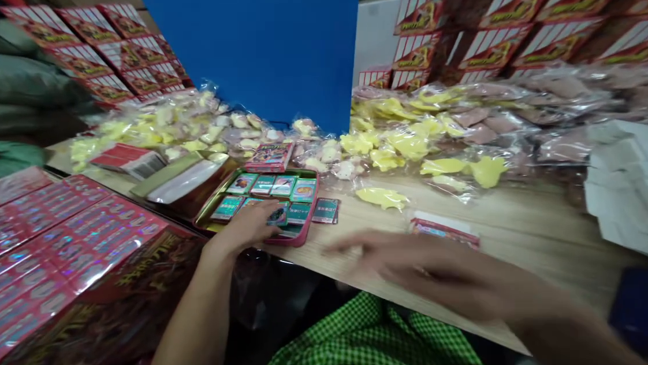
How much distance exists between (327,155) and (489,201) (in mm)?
420

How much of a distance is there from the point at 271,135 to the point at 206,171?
0.924ft

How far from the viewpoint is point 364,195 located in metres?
0.460

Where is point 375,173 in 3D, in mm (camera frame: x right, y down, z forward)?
(147, -34, 547)

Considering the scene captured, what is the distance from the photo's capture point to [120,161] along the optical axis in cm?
47.5

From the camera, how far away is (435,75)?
3.305ft

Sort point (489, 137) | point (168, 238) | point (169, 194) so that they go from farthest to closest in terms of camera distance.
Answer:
point (489, 137) → point (169, 194) → point (168, 238)

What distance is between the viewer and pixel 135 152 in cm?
48.6

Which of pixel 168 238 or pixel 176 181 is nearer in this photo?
pixel 168 238

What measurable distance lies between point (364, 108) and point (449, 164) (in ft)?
1.153

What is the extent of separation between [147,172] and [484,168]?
927 mm

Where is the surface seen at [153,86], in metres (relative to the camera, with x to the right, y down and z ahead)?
(-1.168, -0.870, 1.085)

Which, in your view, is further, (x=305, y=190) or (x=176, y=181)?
(x=176, y=181)

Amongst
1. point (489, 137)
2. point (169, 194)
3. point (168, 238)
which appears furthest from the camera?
point (489, 137)

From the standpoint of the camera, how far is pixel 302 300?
0.464 m

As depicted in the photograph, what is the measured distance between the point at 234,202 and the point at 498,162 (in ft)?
2.291

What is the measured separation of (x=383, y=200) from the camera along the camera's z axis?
45.0cm

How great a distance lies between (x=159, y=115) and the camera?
582 millimetres

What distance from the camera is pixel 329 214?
44.5 centimetres

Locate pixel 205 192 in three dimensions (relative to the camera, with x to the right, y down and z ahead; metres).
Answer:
(-0.331, 0.036, 0.476)

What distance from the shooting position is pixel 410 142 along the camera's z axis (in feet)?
1.619

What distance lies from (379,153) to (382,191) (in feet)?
0.506
